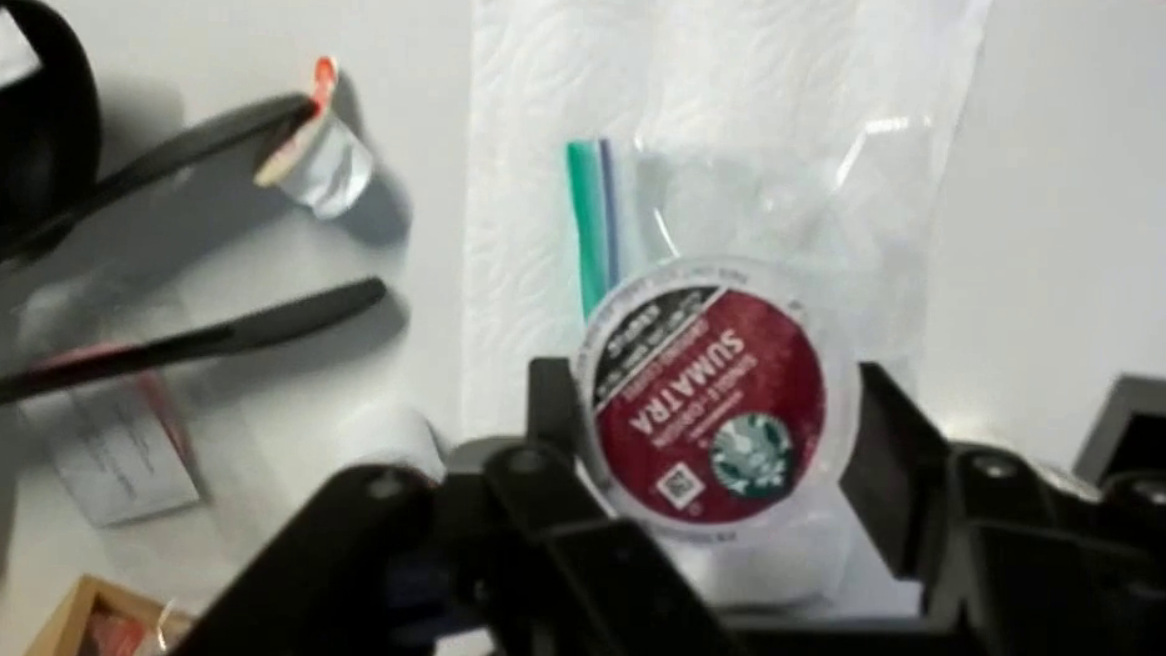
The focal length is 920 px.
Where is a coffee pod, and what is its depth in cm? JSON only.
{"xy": [709, 404], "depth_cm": 15.1}
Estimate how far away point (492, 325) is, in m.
0.35
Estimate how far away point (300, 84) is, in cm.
30.1
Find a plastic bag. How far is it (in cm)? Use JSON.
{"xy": [803, 206], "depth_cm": 35.3}
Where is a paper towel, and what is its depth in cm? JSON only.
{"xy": [552, 18], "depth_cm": 30.6}
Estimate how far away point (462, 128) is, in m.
0.32
